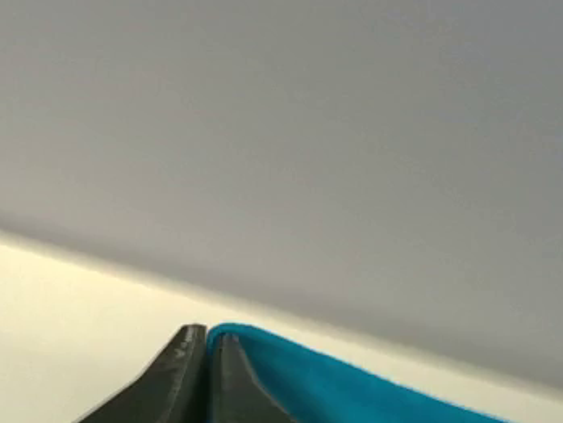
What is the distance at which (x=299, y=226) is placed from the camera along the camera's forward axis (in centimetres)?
54.9

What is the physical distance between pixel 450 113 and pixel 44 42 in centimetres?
28.1

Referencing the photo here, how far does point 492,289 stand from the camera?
0.61m

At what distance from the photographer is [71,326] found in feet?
1.64

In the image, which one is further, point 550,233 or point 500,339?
point 500,339

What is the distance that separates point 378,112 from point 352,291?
0.712 ft

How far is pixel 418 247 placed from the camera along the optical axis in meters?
0.57

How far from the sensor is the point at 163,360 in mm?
115

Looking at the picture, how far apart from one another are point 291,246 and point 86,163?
190mm

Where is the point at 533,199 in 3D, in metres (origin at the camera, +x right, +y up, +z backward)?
(0.196, 0.008, -0.517)

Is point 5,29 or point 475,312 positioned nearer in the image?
point 5,29

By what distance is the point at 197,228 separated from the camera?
55.3 centimetres

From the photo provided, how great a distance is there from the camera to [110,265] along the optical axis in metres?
0.55

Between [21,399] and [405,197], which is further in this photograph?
[405,197]

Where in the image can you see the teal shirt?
(394,410)

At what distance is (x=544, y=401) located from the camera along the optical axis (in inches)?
26.83

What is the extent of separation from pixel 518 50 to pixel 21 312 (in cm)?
40.4

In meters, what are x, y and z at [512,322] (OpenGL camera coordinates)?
(0.225, -0.109, -0.633)
